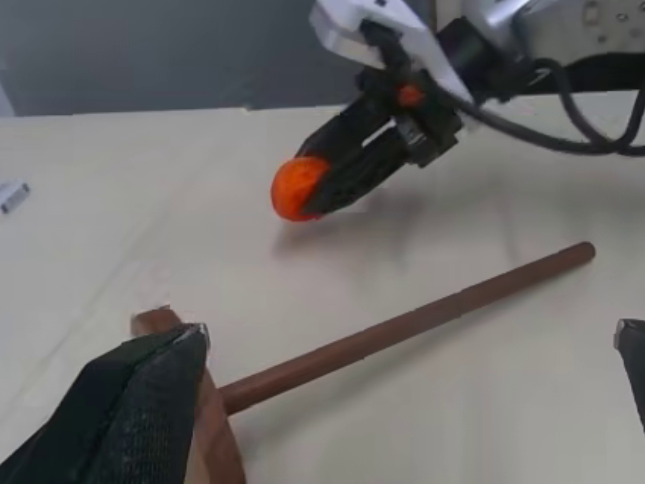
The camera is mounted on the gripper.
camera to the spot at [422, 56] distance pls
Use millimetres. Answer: about 282 millimetres
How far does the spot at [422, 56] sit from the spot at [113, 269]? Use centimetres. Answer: about 24.5 centimetres
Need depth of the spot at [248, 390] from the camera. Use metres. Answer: about 0.234 metres
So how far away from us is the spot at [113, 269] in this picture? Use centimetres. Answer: about 40.5 centimetres
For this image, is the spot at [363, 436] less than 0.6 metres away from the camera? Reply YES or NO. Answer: YES
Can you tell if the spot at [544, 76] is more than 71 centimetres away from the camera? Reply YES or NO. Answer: NO
